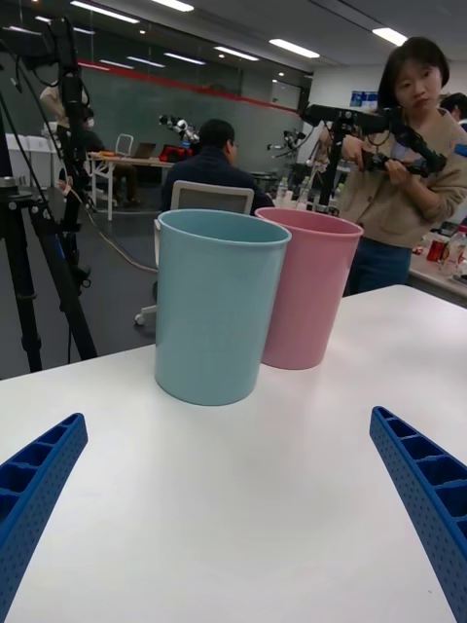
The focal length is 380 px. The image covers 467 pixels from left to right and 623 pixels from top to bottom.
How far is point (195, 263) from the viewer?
38.2 cm

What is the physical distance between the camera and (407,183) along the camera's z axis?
124.9 centimetres

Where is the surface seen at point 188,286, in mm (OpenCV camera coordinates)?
(-46, -28, 398)

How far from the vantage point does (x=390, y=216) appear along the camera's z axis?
134.4cm

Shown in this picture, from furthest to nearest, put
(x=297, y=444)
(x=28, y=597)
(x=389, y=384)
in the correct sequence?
(x=389, y=384) → (x=297, y=444) → (x=28, y=597)

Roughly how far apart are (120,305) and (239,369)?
2192 mm

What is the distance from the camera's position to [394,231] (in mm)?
1358

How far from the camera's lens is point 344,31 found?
183.85 inches

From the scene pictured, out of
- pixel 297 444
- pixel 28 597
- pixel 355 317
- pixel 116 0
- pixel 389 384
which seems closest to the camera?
pixel 28 597

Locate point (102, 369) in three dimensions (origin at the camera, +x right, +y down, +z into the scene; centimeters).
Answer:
(-17.2, 7.4, 50.8)

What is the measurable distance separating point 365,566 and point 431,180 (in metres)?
1.307

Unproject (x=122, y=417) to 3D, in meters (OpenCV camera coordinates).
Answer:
(-0.124, 0.117, 0.429)

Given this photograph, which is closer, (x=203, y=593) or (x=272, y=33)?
(x=203, y=593)

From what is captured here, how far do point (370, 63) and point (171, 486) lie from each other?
6.299m

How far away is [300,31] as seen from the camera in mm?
4777

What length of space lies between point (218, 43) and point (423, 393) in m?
5.797

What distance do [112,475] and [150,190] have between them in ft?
17.618

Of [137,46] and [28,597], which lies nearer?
[28,597]

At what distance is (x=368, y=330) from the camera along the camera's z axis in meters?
0.760

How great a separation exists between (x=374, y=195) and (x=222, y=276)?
1.191 m

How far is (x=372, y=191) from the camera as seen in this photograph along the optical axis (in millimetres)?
1382

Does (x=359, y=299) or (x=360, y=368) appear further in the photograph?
(x=359, y=299)

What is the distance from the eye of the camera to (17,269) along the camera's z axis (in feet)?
2.144
